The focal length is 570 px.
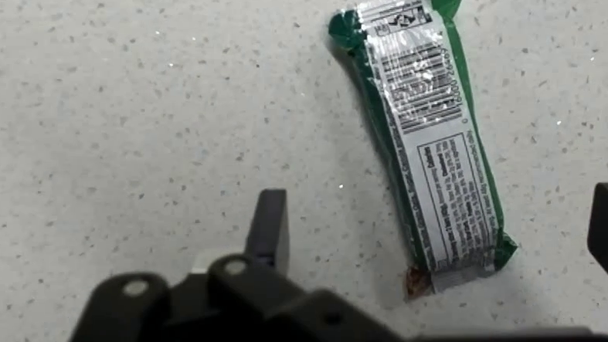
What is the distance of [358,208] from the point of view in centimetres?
25.0

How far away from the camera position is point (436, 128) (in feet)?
0.719

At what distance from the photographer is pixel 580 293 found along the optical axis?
25.6 centimetres

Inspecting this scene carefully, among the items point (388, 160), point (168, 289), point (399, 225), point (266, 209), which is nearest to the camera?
point (168, 289)

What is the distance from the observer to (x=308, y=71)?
0.240 metres

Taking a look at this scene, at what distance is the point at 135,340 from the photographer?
0.096 m

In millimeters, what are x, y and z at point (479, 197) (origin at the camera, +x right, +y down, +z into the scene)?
(71, 11, 226)

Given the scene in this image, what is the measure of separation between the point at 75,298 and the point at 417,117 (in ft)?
0.556

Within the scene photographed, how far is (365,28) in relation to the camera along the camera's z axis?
0.217 m

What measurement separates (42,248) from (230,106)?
10.4 centimetres

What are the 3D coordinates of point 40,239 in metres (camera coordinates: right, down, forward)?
(-0.115, 0.030, 0.254)

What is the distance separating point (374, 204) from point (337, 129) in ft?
0.122

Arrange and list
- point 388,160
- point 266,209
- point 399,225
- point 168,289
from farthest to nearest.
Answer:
1. point 399,225
2. point 388,160
3. point 266,209
4. point 168,289

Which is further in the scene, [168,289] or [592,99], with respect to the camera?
[592,99]

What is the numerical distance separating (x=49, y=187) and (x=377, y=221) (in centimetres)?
14.3

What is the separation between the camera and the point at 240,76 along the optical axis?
240 millimetres

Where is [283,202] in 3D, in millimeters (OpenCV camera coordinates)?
(-5, 8, 147)

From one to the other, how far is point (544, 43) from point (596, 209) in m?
0.106

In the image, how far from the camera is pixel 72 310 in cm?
26.0

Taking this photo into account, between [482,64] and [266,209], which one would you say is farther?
[482,64]

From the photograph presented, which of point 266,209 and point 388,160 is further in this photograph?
point 388,160

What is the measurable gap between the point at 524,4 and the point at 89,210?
0.206m

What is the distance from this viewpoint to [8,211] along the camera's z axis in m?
0.252
